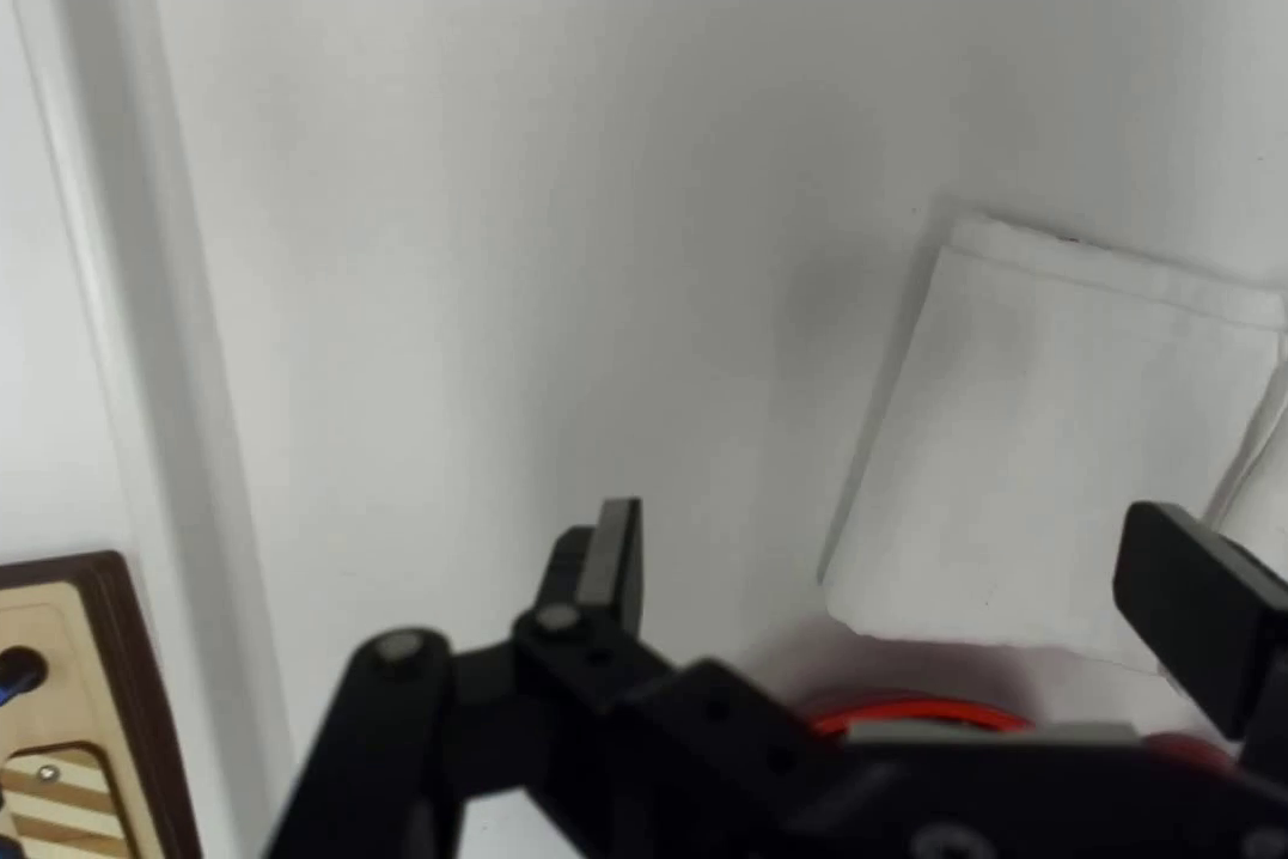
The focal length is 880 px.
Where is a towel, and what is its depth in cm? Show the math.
Location: (1117, 378)
Endpoints: (1061, 648), (1148, 259)
Apparent size = sqrt((1148 - 1061)**2 + (648 - 259)**2) = 399 px
Physical size ~ 15.2 cm
Distance = focal length * physical size / apparent size = 880 * 15.2 / 399 = 33.5 cm
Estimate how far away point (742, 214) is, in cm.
30.0
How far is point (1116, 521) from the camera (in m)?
0.336
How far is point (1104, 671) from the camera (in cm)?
36.3
